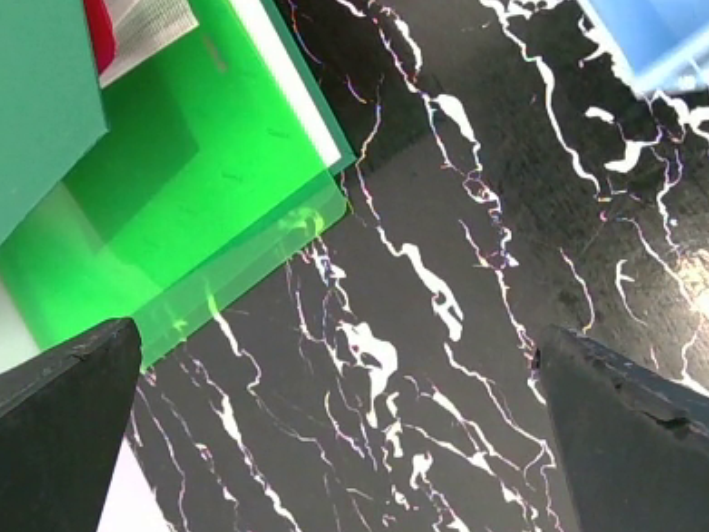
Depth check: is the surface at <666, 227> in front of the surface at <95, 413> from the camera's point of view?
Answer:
no
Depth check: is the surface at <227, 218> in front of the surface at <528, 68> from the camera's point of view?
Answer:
no
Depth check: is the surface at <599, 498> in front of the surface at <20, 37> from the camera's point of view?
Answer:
yes
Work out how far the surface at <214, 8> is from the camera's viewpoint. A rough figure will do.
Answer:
377 mm
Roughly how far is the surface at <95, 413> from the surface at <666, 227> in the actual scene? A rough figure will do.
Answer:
231 mm
